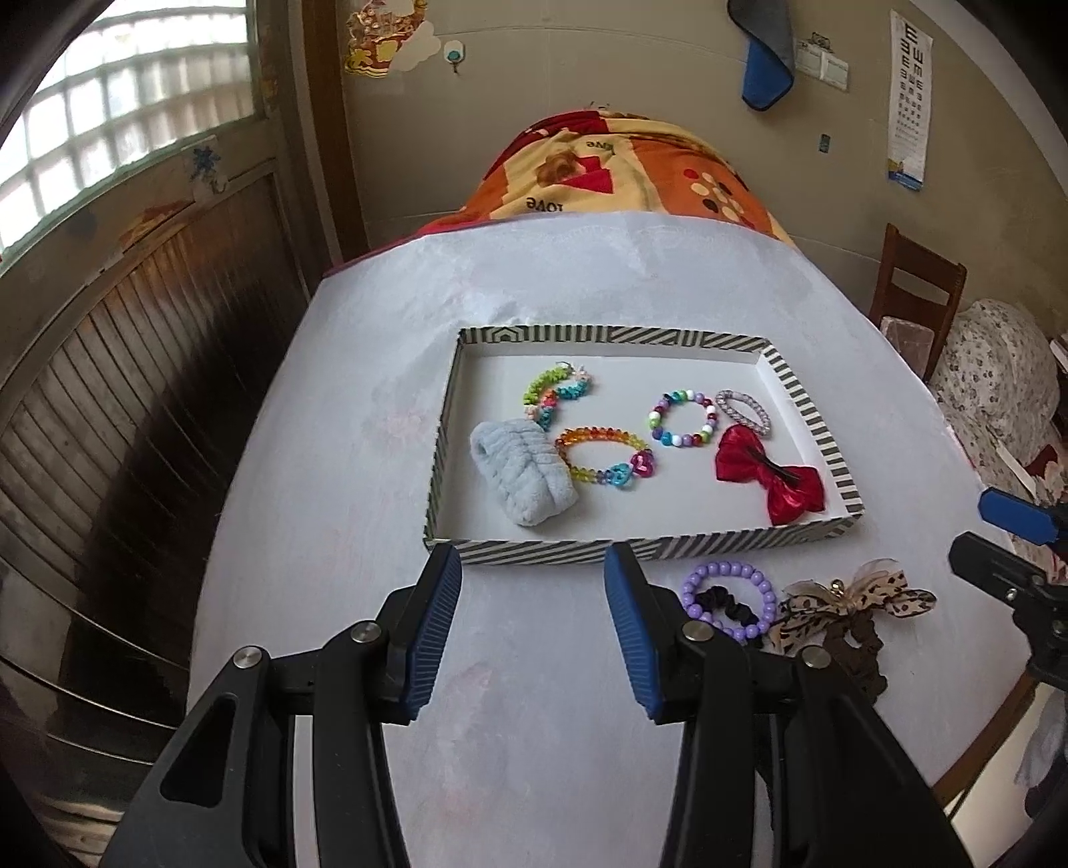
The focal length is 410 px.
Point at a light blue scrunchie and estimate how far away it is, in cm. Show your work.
Location: (524, 471)
Edge pixels: (495, 421), (551, 517)
Span in pixels = sqrt((551 - 495)^2 + (517 - 421)^2) = 111 px
Actual span: about 7.8 cm
Distance from the camera = focal length * actual span / span in pixels = 410 * 7.8 / 111 = 28.8 cm
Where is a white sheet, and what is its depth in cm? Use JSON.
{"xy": [374, 414], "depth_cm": 35.6}
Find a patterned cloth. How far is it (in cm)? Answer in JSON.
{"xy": [628, 167], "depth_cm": 55.5}
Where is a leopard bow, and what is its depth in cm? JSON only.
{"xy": [848, 601], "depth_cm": 21.7}
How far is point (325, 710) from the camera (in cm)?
5.3
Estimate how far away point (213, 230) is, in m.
0.34
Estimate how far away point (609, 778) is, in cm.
17.6
